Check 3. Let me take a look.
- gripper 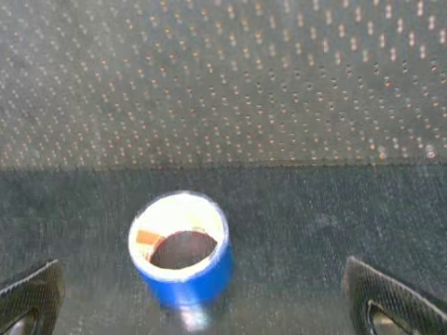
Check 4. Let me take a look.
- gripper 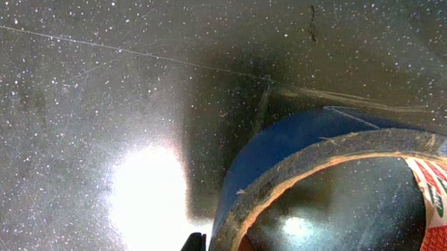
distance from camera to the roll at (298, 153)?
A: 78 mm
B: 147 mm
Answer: A
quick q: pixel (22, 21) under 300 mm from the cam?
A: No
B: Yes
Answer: B
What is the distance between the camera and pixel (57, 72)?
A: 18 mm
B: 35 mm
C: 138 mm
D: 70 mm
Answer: C
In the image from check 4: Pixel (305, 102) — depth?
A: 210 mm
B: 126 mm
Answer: B
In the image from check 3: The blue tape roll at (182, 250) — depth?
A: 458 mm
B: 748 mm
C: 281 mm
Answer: C
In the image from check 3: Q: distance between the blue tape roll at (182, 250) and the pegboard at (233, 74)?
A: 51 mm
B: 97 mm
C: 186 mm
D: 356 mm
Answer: C
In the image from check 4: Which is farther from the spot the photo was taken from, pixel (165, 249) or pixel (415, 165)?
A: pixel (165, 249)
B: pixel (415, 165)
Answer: A
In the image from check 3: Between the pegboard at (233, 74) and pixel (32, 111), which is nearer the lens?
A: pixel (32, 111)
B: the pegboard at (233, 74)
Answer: B
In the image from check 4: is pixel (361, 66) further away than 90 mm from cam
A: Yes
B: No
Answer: A
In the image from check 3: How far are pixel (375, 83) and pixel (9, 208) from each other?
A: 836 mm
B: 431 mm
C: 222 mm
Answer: B
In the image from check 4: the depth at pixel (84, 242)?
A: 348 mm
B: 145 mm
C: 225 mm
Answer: B
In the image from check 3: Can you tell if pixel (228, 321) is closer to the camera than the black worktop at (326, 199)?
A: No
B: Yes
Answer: B
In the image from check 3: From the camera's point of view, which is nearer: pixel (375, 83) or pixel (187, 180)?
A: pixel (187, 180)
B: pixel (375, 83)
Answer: B
